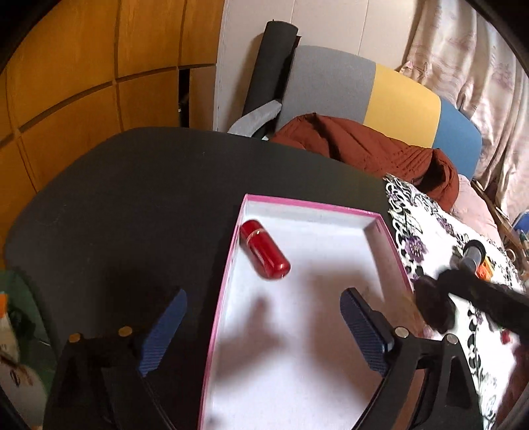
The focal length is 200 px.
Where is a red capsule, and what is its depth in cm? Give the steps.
Location: (264, 250)
Edges: (242, 223), (281, 278)
Apparent span = √((281 - 242)² + (278 - 223)²) = 67 px
Physical span ≈ 7.3 cm
Distance = focal length · physical span / apparent span = 200 · 7.3 / 67 = 21.8 cm
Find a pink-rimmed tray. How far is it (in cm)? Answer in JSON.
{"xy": [228, 274], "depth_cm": 17.6}
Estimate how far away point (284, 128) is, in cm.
72.8
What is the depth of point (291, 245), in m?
0.234
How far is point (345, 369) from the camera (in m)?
0.140
